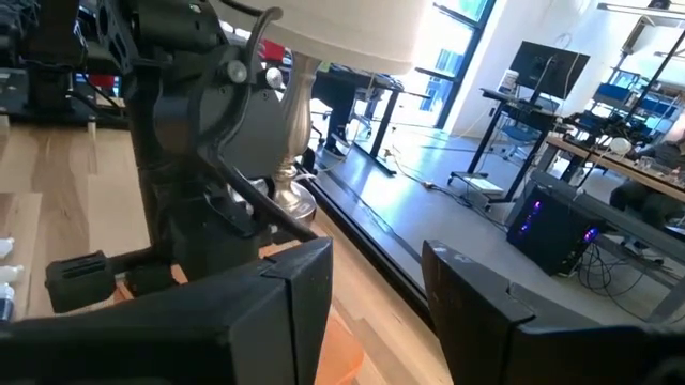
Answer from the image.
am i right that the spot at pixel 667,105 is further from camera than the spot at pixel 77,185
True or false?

True

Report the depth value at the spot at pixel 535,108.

Approximately 2.82 meters

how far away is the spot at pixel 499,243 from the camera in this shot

Approximately 2.66 meters

